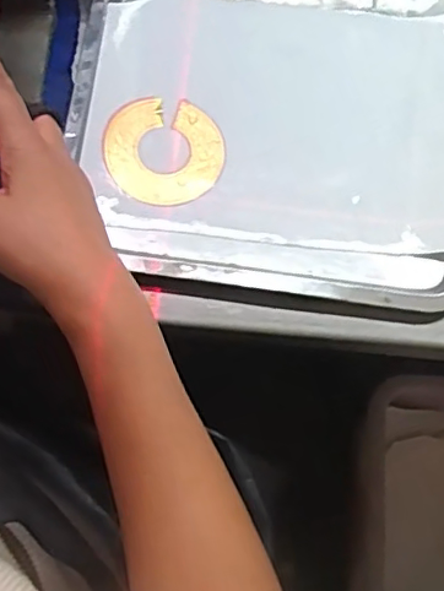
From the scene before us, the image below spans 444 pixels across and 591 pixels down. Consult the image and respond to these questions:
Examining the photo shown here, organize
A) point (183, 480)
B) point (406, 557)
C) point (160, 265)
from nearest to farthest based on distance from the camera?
point (183, 480) < point (160, 265) < point (406, 557)

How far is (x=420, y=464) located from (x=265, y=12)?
74.4 cm

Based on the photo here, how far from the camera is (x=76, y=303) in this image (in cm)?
33.0

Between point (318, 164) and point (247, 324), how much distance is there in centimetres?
13.4

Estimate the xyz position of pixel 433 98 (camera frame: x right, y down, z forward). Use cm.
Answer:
(15.8, -14.7, 51.4)

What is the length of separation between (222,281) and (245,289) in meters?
0.016

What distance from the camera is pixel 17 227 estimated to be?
1.066ft

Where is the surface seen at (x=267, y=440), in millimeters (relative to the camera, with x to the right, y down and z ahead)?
(74, 234, 1114)

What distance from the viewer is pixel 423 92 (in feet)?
1.694

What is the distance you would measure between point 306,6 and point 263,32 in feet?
0.143

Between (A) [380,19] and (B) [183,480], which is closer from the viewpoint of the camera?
(B) [183,480]

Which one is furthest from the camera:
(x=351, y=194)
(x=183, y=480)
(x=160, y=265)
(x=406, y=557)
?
(x=406, y=557)

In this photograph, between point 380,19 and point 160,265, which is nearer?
point 160,265

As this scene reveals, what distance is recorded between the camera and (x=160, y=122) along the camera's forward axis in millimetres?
491

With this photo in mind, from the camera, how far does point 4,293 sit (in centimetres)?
34.7

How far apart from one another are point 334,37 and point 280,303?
22.4 centimetres

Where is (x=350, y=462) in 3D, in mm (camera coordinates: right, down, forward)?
(204, 266, 1106)

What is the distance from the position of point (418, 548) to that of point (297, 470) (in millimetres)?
215

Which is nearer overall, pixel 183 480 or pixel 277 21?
pixel 183 480

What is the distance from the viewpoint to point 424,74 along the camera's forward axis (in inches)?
20.47

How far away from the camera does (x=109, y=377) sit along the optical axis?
33.1 cm

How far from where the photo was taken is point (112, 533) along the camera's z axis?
0.424 m

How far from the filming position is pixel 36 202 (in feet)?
1.101
